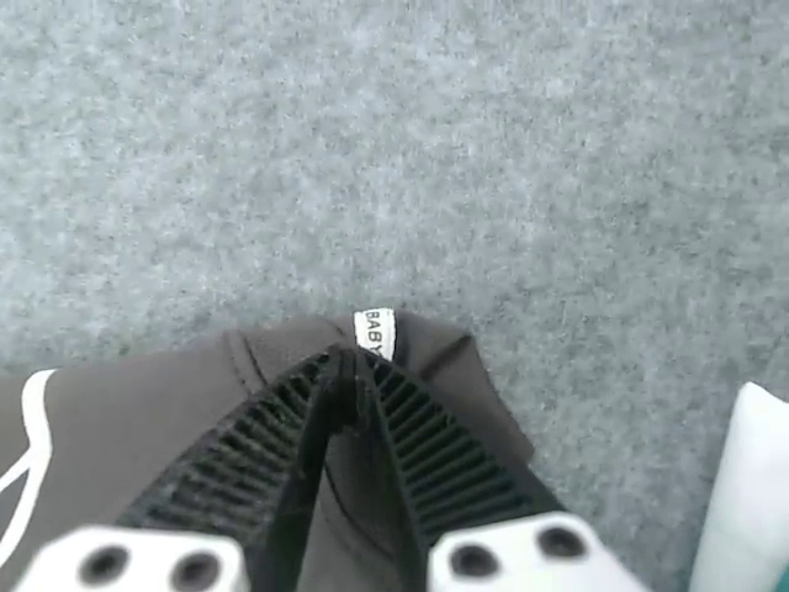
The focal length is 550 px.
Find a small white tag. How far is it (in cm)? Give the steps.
Position in the image: (374, 326)
Opposite edges: (355, 334), (395, 334)
Size in the image = 395 - 355 = 40 px
Physical size ~ 1.0 cm
Depth = focal length * physical size / size in the image = 550 * 1.0 / 40 = 13.8 cm
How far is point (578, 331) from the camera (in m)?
0.154
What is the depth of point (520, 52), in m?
0.158
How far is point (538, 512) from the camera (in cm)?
8.4
